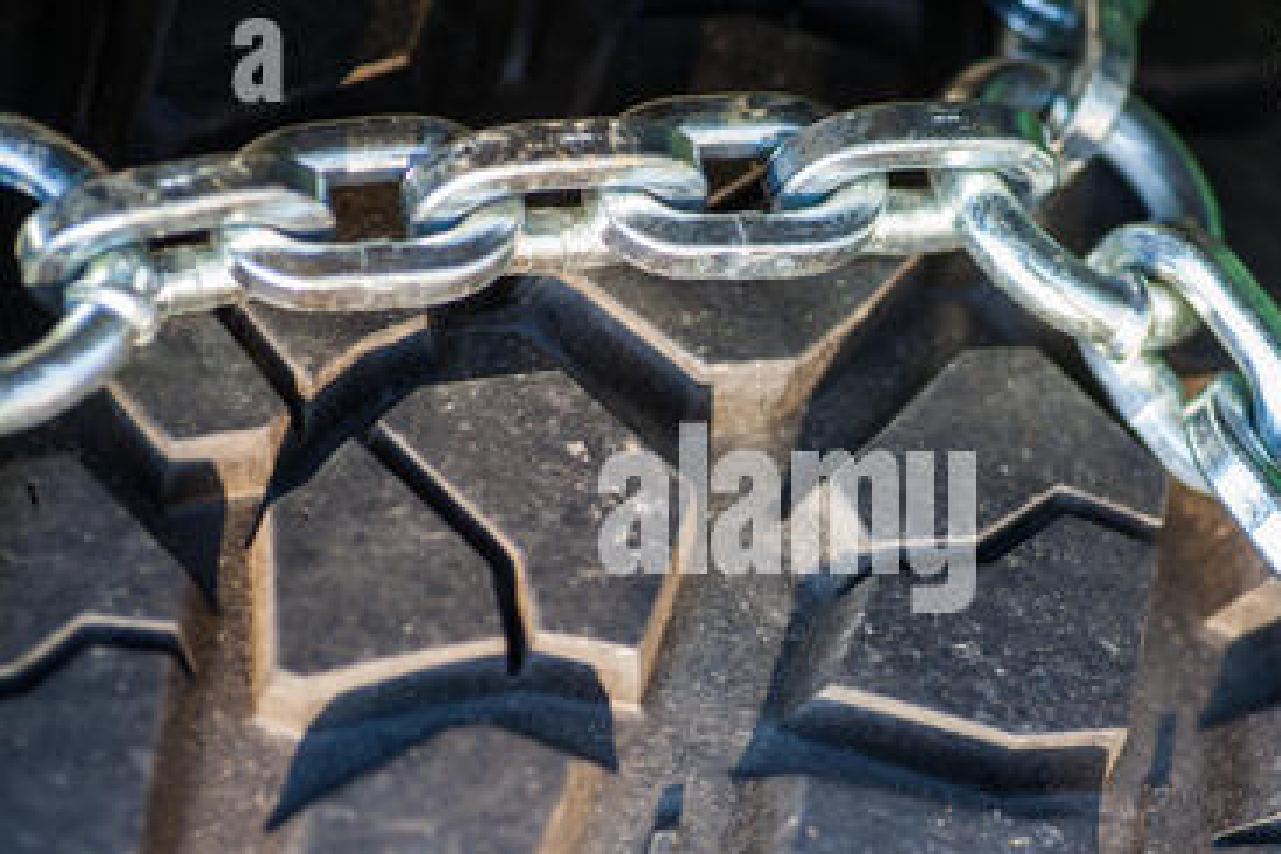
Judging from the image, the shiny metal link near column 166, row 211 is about 3.5 centimeters long.
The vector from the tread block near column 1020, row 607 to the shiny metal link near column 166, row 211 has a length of 11.7 centimeters.
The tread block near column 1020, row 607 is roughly 3.9 centimeters across.
